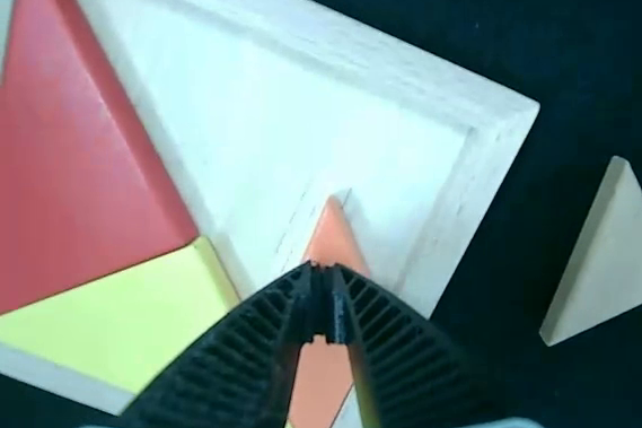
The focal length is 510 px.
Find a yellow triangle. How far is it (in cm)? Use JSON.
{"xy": [125, 321], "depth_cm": 13.1}
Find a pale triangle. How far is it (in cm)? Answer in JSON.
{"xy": [614, 253], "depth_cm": 11.9}
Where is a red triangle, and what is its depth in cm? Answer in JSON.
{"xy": [80, 162], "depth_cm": 11.8}
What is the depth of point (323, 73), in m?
0.113
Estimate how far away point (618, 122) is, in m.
0.117
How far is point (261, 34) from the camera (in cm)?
11.0
